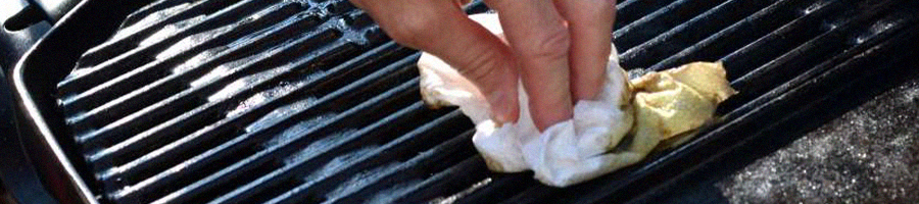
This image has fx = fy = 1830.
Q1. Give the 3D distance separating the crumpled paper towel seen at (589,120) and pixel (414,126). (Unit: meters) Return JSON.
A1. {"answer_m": 0.127}

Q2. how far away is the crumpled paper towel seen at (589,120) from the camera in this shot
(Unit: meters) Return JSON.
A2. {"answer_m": 0.940}

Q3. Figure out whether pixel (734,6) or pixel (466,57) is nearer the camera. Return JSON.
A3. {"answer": "pixel (466,57)"}

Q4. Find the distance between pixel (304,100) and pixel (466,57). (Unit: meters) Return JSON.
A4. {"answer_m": 0.193}

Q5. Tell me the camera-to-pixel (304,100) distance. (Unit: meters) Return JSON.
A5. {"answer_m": 1.071}

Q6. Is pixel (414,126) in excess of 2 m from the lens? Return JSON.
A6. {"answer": false}

